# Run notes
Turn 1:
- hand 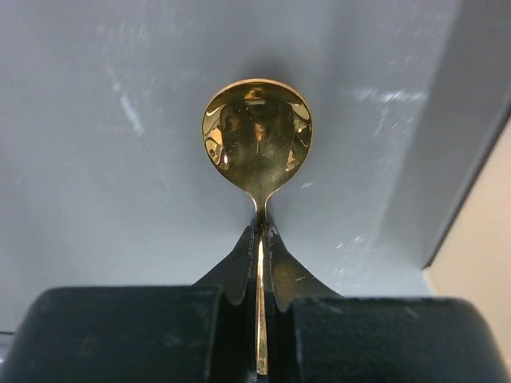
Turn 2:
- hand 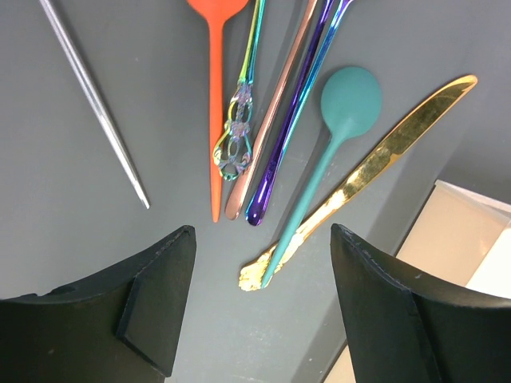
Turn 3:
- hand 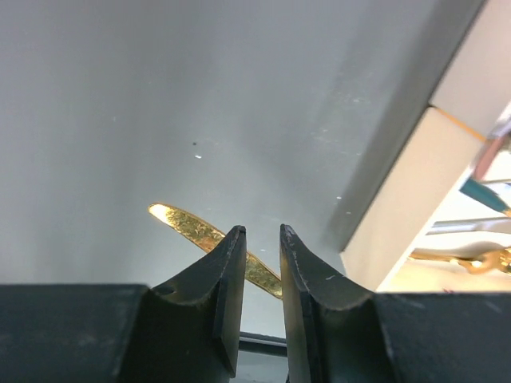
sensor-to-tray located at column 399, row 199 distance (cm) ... 24.5
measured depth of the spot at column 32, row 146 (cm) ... 24.4
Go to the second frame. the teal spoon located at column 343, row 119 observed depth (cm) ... 19.9
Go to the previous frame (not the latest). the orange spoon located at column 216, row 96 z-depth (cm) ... 19.5
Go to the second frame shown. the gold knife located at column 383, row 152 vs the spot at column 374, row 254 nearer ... spot at column 374, row 254
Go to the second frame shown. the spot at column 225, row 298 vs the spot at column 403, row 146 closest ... spot at column 403, row 146
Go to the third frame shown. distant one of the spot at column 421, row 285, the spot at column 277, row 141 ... spot at column 421, row 285
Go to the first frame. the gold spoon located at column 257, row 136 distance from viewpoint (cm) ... 11.5
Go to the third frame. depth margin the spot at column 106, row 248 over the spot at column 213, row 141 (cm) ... 5.9
